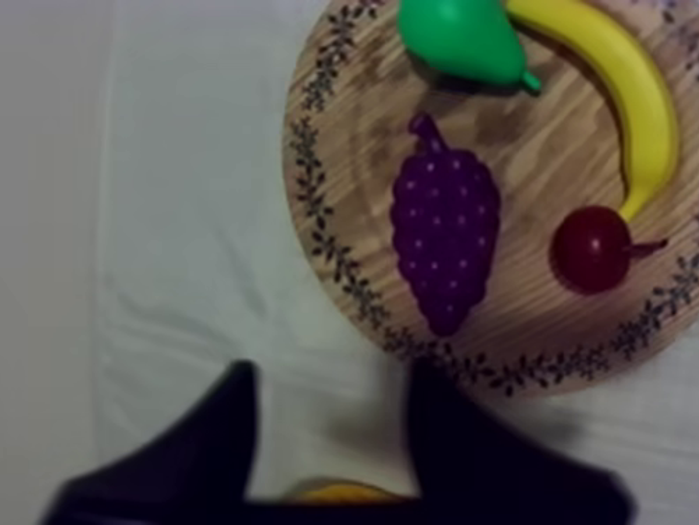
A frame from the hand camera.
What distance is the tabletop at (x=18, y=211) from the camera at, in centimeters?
41.9 cm
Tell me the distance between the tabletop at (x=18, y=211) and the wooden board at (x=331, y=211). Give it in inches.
11.3 in
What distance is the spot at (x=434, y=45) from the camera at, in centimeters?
29.8 cm
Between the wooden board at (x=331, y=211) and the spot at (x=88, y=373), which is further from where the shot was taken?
The spot at (x=88, y=373)
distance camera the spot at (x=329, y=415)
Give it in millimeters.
412 mm
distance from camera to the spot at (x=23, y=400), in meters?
0.445 m
